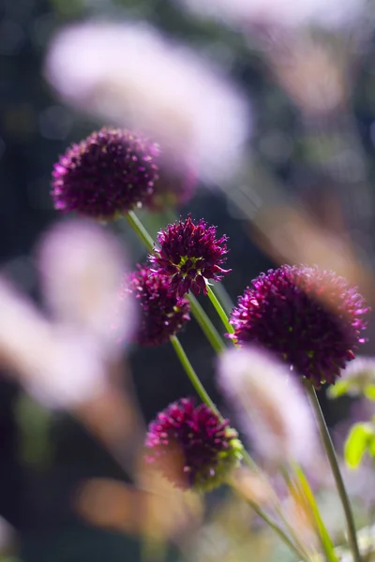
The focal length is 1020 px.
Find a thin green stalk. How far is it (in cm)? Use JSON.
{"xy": [193, 301], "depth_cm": 24.4}
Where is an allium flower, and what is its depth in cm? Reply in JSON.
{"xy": [303, 319], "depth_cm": 20.8}
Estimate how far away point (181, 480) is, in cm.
25.0
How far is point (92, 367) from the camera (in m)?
0.284
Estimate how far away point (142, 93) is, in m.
0.294
